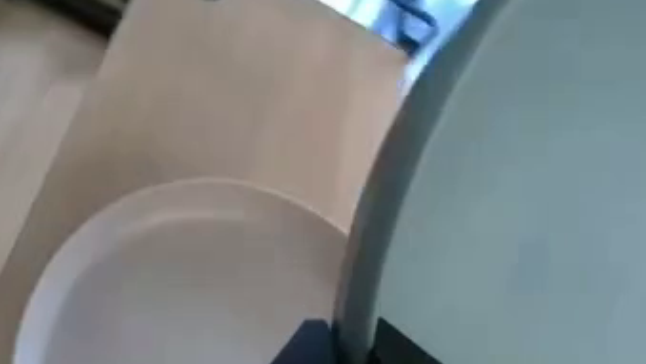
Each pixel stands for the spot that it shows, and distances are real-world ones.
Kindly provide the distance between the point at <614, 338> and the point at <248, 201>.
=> 17.1 cm
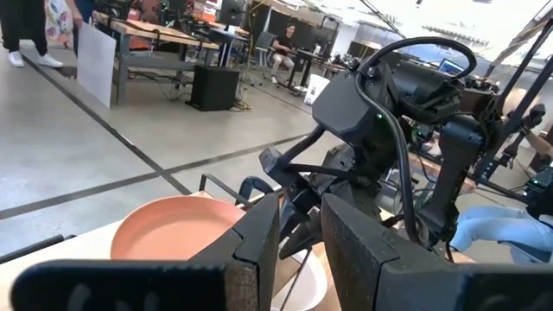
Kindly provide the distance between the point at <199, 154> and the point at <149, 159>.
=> 49.2 cm
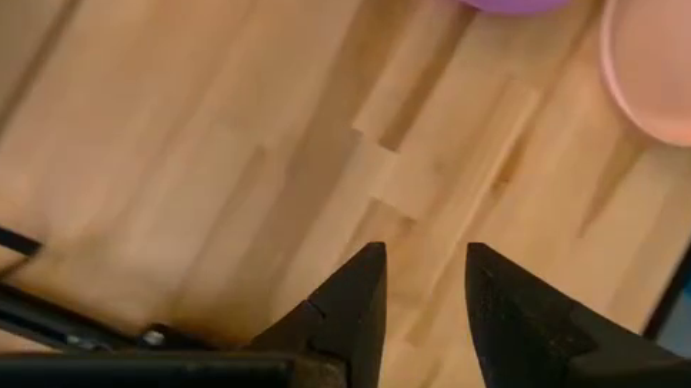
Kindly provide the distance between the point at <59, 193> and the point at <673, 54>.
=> 53.8 cm
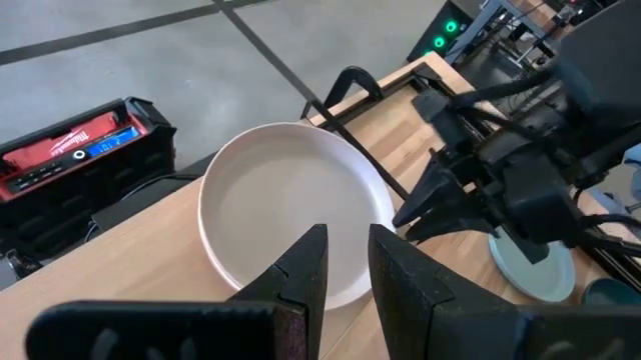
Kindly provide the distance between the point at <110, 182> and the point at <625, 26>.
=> 117.7 cm
